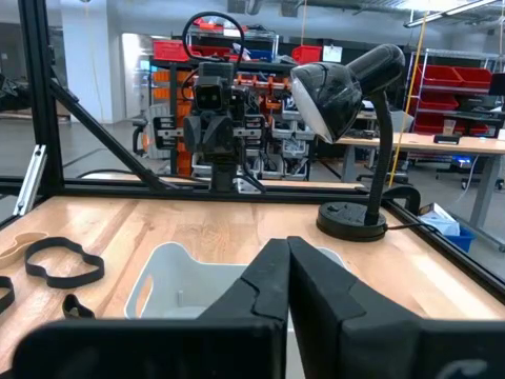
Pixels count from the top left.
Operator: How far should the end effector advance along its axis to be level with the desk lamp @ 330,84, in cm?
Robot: 41.5cm more.
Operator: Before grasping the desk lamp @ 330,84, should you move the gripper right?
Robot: yes
